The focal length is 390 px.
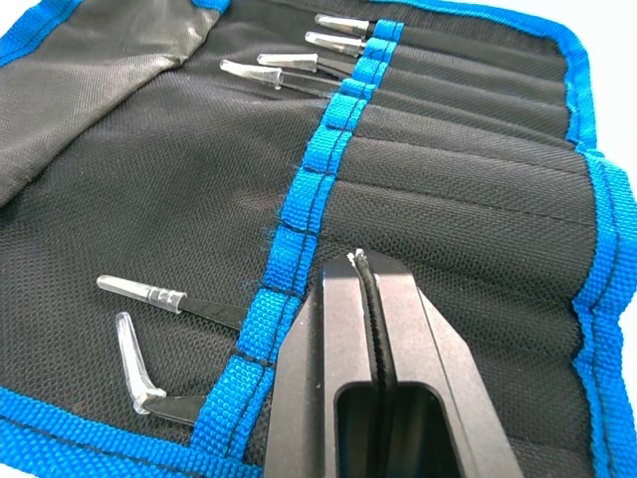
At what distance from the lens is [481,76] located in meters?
0.168

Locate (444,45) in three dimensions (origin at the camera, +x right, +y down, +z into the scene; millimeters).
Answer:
(59, -89, 178)

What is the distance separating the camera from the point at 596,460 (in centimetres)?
8.6

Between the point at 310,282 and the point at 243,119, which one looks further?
the point at 243,119

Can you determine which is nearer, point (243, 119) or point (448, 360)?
point (448, 360)

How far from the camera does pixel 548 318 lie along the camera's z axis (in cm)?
10.2

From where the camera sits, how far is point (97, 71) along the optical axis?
0.149 meters

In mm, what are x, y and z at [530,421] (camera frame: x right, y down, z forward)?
(50, 43, 90)

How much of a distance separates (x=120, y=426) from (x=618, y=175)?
0.154m

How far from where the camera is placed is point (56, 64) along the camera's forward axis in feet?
0.486

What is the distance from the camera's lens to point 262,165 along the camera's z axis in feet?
0.427

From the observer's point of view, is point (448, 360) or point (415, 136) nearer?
point (448, 360)

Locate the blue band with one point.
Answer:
(298,210)

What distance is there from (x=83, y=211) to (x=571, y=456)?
14.4 centimetres

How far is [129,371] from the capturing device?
93mm

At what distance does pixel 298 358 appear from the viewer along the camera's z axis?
6.5 cm

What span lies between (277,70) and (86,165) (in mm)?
80

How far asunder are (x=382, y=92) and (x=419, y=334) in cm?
11.4
